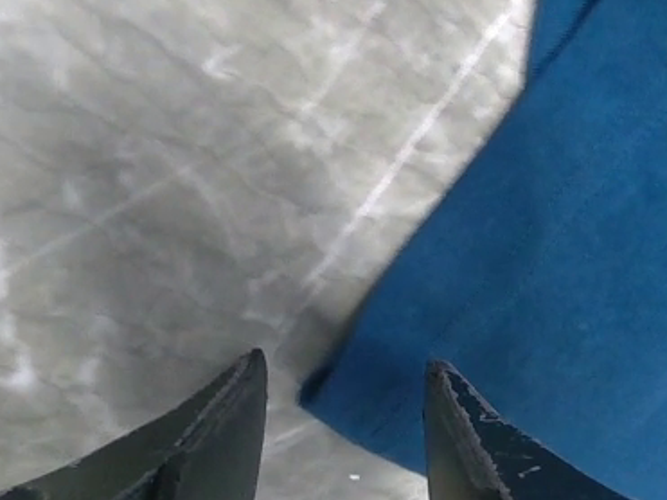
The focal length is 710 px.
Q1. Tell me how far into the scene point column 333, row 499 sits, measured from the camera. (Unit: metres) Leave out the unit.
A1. 0.173

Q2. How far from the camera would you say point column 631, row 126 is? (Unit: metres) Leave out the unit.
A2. 0.153

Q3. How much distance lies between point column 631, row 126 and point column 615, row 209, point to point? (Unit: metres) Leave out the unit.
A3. 0.019

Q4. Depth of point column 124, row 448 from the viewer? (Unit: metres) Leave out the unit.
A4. 0.094

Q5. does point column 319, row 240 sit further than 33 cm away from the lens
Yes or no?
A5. no

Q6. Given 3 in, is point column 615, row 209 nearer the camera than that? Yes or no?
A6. no

